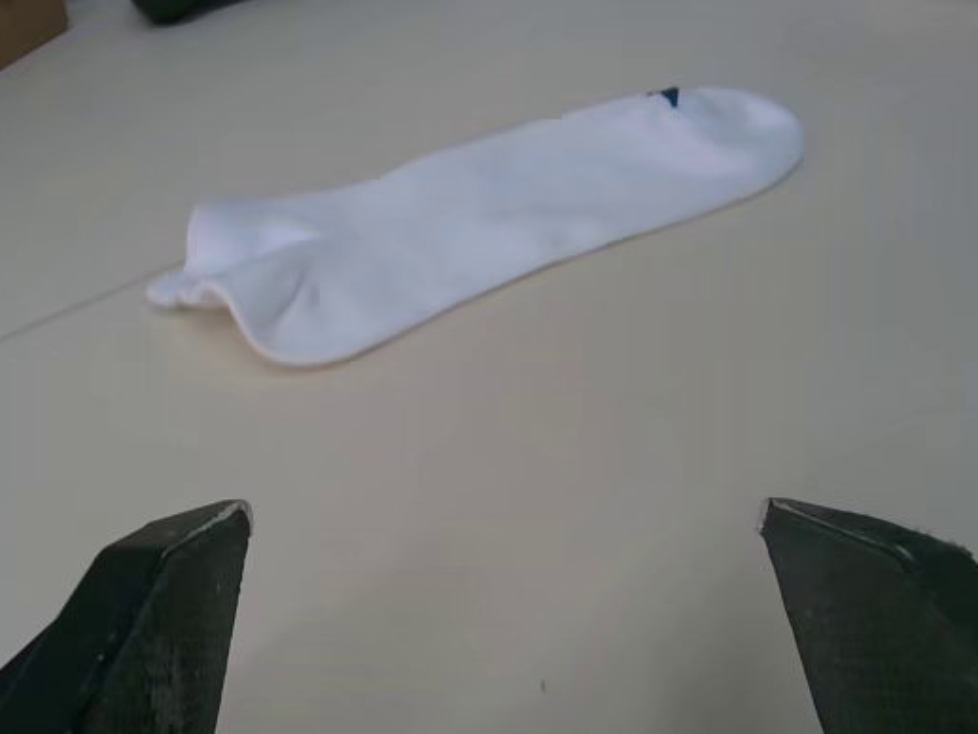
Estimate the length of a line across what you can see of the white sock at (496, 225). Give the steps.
True size ≈ 22.0 cm
Edges: (174, 306), (800, 149)
Size in pixels = √((800 − 174)² + (306 − 149)²) = 645 px
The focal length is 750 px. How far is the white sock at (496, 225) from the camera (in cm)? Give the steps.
Depth = focal length × true size / size in pixels = 750 × 22.0 / 645 = 25.6 cm
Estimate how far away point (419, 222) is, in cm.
25.7
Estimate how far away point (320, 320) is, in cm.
22.2
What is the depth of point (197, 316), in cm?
23.7
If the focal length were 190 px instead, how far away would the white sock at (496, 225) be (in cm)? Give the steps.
Depth = focal length × true size / size in pixels = 190 × 22.0 / 645 = 6.5 cm
